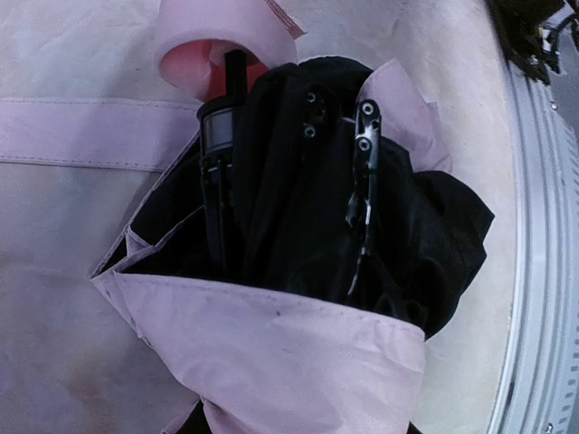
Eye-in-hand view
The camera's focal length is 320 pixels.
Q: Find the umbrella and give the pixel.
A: (289, 334)
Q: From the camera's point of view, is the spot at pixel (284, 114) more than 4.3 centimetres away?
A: Yes
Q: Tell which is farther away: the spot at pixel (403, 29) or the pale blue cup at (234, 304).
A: Not visible
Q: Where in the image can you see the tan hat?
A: Not found
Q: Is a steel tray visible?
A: No
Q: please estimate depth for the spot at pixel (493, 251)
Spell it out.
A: Fifteen centimetres
